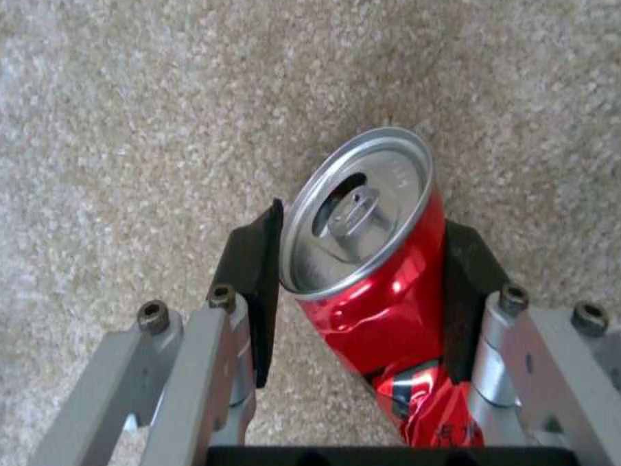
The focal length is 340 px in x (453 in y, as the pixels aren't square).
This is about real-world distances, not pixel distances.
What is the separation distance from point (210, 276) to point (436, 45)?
11.9 cm

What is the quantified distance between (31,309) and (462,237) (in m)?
0.21

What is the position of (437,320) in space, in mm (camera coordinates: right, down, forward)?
(40, 21, 105)

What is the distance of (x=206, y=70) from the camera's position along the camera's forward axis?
134 mm

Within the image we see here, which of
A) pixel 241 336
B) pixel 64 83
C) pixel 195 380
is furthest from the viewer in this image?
pixel 64 83

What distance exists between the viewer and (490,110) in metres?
0.12

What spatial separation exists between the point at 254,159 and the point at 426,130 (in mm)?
68

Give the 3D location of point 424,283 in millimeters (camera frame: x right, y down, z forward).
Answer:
(35, 11, 101)

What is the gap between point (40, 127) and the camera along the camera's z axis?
154 mm

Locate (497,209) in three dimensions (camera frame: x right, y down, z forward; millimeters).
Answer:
(72, -7, 126)

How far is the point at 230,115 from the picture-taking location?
5.38 inches

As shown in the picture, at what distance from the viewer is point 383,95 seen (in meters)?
0.12

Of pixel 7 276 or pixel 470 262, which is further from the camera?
pixel 7 276

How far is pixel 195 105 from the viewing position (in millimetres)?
138

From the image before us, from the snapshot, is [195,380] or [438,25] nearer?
[195,380]

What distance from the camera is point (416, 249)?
0.10m

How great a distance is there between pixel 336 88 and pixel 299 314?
76 mm

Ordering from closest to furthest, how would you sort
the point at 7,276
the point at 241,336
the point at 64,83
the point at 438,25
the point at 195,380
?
the point at 195,380
the point at 241,336
the point at 438,25
the point at 64,83
the point at 7,276

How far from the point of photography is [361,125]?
5.05 inches

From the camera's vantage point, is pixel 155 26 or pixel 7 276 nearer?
pixel 155 26

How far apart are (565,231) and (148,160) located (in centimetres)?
17.0

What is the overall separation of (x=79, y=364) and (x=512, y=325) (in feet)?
0.69

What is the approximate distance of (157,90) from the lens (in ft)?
0.46
